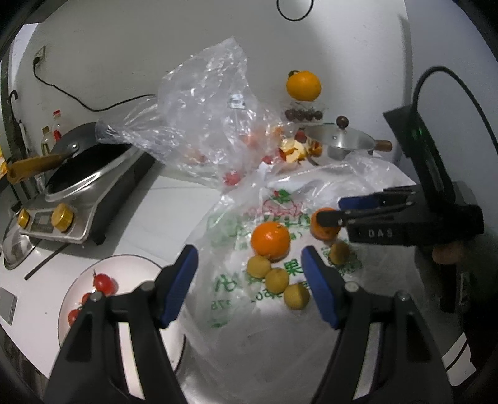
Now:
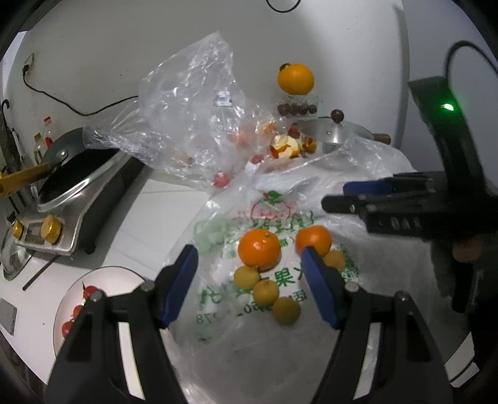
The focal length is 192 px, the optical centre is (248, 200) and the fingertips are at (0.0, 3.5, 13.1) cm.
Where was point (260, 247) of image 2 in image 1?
[273, 237]
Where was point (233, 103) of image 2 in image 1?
[246, 106]
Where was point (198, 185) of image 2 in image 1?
[210, 183]
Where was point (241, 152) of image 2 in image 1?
[252, 152]
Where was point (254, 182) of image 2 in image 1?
[266, 181]
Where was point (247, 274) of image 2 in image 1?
[259, 263]
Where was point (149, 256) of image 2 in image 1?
[162, 247]
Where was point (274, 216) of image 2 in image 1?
[282, 213]
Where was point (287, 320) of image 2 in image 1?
[297, 306]
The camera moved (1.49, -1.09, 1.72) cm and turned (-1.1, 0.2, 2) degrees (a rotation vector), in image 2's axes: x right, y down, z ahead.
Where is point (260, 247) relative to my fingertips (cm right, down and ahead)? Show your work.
In image 1: (273, 237)
Lens distortion: small
Without the rotation = (273, 237) rotated by (1.1, -0.2, -2) degrees = (273, 232)
Shift in y = 232 - 247 = -15 px
Pixels from centre = 232 - 200 = 32 px
Depth = (focal length * move down - pixels from centre * move ahead) / shift = (192 * (-1.09) - 32 * 1.72) / (-15) = (-209.28 - 55.04) / (-15) = -264.32 / (-15) = 17.6 cm
Right of the camera = (x - centre x) * depth / focal length = (260 - 248) * 17.6 / 192 = 1.1 cm
Down from the camera = (y - centre y) * depth / focal length = (247 - 200) * 17.6 / 192 = 4.3 cm
Offset = (right, down, depth) - fingertips = (1.1, 4.3, 17.6) - (0.0, 3.5, 13.1) = (1.1, 0.8, 4.5) cm
Is that point where the fingertips would close? no
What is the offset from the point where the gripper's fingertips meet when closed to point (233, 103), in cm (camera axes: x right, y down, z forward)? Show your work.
In image 1: (246, 106)
Lens distortion: small
Without the rotation = (246, 106) rotated by (1.1, -0.2, -2) degrees = (242, 102)
Shift in x = 242 - 233 = 9 px, too small to triangulate
Depth: about 30.2 cm
Right of the camera: about -2.5 cm
Down from the camera: about -16.9 cm
Offset = (right, down, depth) - fingertips = (-2.5, -16.9, 30.2) - (0.0, 3.5, 13.1) = (-2.5, -20.4, 17.1) cm
Is that point where the fingertips would close? no
